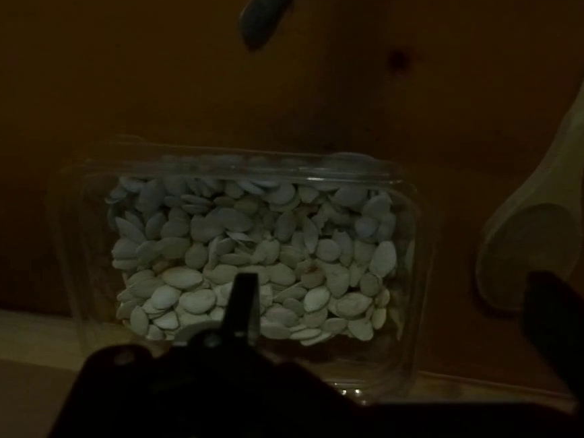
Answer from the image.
the spot at pixel (46, 78) distance from lens (cm)	27.7
the wooden spoon at pixel (578, 131) distance from lens (cm)	24.9
the spot at pixel (363, 310) distance from lens (cm)	27.4
the spot at pixel (437, 174) distance from lens (cm)	27.2
the spot at pixel (438, 335) distance from lens (cm)	32.0
the spot at pixel (344, 21) distance from lens (cm)	24.3
